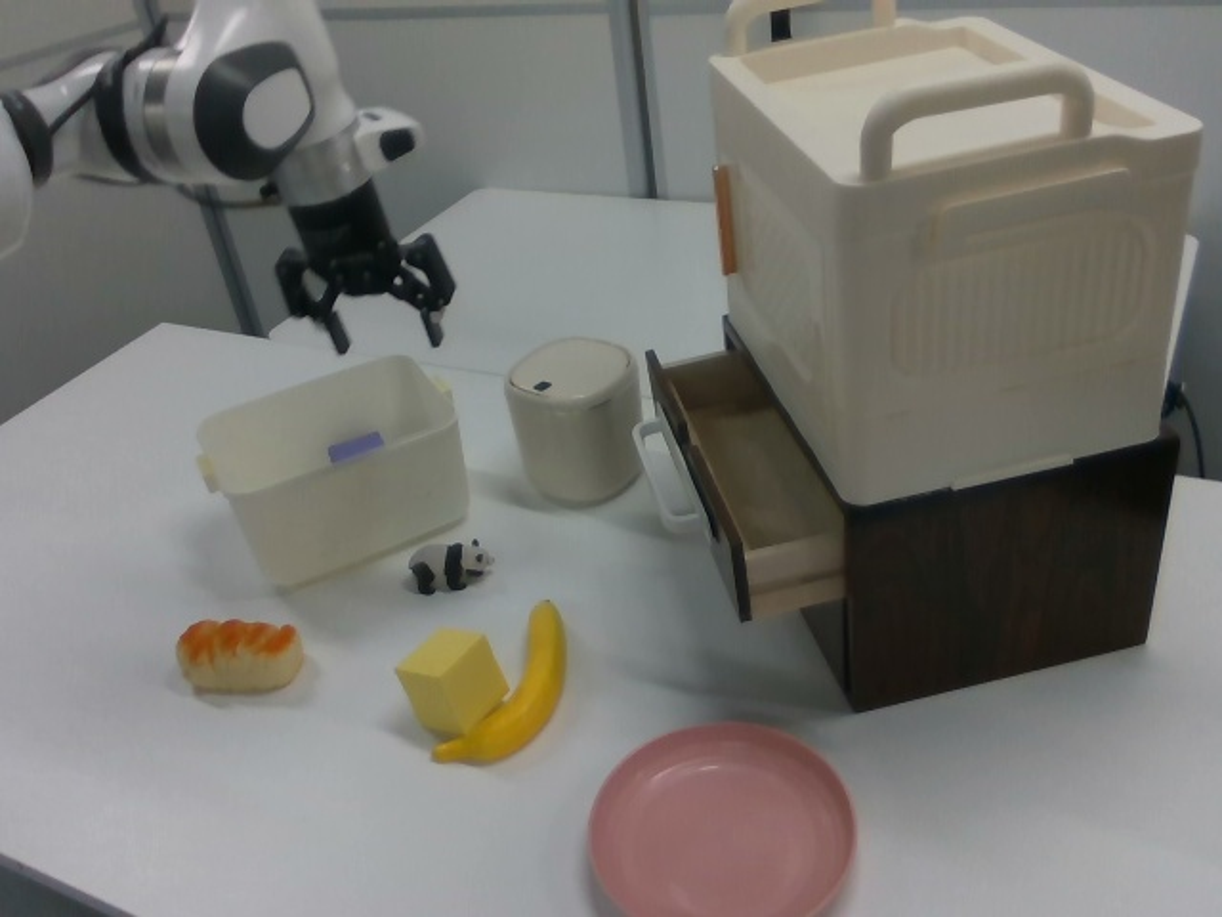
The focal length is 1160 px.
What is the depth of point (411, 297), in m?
1.015
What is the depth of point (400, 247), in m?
0.996
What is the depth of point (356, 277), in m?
1.009
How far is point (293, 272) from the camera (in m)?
1.015
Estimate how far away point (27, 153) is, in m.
0.785
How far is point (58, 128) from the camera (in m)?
0.811
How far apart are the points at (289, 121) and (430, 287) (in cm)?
20.8
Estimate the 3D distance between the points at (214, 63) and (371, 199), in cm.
19.1
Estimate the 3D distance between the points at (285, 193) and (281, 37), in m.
0.128
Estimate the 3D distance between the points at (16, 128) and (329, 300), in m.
0.300
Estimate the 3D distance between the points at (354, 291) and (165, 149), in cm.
23.6
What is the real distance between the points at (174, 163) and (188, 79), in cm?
6.1
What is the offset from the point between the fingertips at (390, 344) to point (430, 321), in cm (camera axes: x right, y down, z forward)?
4.2, -1.7, -3.2
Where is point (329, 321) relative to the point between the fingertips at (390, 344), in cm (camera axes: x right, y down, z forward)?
-5.2, -1.9, -1.8
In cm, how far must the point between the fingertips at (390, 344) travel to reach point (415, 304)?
6.6
